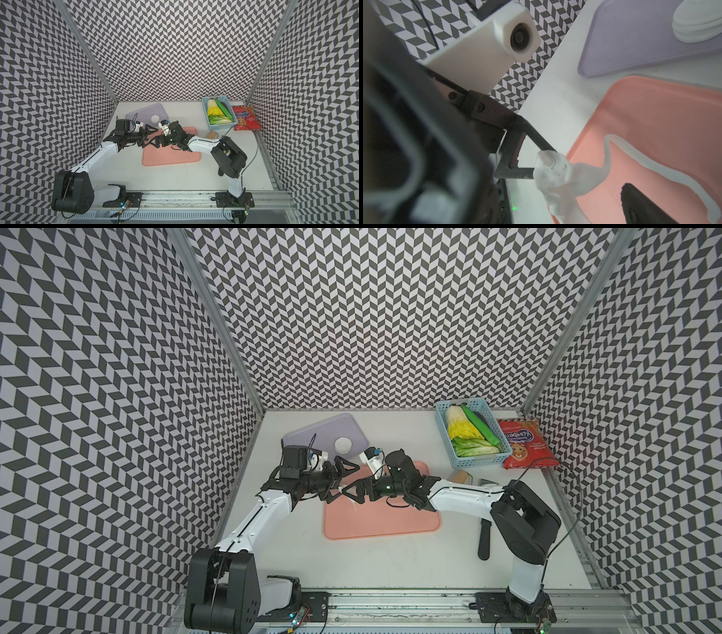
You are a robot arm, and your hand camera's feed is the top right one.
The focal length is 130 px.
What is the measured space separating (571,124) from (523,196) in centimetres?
19.9

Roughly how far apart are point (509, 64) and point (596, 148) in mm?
178

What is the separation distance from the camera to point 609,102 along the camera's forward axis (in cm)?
22.3

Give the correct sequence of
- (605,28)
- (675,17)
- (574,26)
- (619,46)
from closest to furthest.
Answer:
(675,17) < (619,46) < (605,28) < (574,26)

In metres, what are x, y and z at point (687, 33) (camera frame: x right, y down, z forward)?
(0.184, -0.103, 0.167)

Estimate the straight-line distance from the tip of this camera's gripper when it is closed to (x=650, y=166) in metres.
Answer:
0.139

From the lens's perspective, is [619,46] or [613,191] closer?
[613,191]

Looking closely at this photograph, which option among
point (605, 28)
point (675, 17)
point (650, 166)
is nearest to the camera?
point (650, 166)

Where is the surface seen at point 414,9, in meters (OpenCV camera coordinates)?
(-0.336, -0.248, 0.315)

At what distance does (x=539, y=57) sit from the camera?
0.503m

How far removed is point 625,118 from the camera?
19.6cm

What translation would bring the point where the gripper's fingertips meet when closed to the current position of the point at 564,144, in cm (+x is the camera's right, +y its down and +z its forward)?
(3.2, 0.5, 17.1)

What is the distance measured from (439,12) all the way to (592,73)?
0.424 meters

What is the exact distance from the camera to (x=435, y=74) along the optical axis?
0.274 ft

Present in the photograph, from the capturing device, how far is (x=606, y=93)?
229 mm

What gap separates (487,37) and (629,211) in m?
0.148

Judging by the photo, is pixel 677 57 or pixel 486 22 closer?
pixel 486 22

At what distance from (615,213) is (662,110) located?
141 mm

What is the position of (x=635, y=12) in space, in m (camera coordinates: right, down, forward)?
(0.179, -0.202, 0.261)

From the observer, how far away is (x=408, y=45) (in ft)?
1.118

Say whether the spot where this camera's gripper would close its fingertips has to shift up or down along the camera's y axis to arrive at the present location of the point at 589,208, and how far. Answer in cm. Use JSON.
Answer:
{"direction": "down", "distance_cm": 7.8}

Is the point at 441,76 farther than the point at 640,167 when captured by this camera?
No

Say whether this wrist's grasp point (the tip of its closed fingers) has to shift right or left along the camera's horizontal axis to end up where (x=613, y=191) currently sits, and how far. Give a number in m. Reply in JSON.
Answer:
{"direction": "right", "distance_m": 0.089}

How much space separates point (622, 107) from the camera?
0.205 m

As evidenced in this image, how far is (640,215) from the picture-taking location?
6.9 centimetres

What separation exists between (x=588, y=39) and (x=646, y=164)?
299mm

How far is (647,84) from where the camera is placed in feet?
0.625
